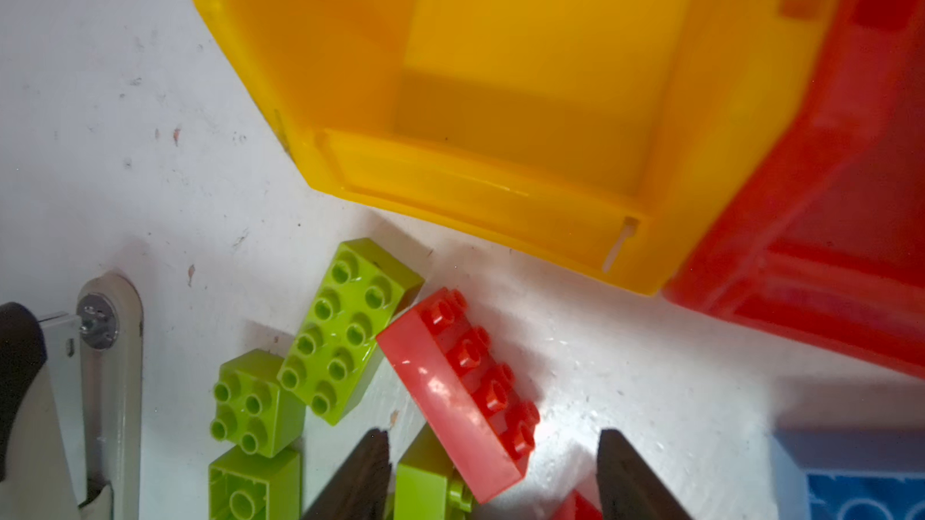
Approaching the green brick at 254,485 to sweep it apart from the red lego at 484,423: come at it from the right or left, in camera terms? Right
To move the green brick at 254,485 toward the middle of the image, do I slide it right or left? Right
